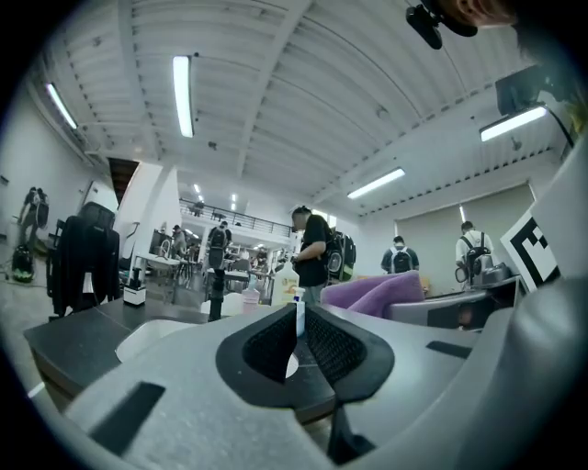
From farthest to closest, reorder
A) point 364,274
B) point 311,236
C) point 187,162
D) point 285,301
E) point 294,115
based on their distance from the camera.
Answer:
point 364,274
point 187,162
point 294,115
point 311,236
point 285,301

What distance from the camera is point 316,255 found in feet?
3.42

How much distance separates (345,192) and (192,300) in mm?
3866

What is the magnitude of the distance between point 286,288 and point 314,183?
2799 mm

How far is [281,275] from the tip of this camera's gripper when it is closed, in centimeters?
47.8

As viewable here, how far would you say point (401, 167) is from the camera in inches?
67.54

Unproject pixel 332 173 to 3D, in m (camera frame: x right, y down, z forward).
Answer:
(0.647, -1.218, 2.578)

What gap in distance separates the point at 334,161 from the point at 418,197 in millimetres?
2378

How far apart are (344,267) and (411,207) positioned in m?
3.23

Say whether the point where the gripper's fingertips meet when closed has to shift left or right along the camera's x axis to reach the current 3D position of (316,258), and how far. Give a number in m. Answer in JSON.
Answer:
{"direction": "right", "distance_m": 0.128}

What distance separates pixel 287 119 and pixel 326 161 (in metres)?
1.00

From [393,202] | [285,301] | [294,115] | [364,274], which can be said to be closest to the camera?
[285,301]

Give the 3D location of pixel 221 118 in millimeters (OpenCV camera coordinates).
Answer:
(-1139, -1704, 1531)

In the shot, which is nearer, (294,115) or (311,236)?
(311,236)

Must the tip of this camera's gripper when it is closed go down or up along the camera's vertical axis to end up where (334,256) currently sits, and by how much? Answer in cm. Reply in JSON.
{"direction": "down", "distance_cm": 12.2}

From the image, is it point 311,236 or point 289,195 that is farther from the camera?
point 289,195

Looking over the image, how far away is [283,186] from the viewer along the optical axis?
10.424 feet

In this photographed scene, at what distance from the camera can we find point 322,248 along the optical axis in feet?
3.37

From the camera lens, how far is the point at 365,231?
13.401 feet

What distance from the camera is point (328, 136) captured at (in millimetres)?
1777

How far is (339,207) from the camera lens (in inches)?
154.51

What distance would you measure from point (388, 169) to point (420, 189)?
3.808 ft

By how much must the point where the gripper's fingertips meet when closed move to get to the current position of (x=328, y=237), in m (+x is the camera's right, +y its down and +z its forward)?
(0.232, -0.029, 1.021)

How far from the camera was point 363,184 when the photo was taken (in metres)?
2.68

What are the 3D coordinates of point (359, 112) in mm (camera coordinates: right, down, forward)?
(751, -1526, 1317)

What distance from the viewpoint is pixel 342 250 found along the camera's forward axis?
1.08 meters

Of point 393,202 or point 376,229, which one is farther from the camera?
point 376,229
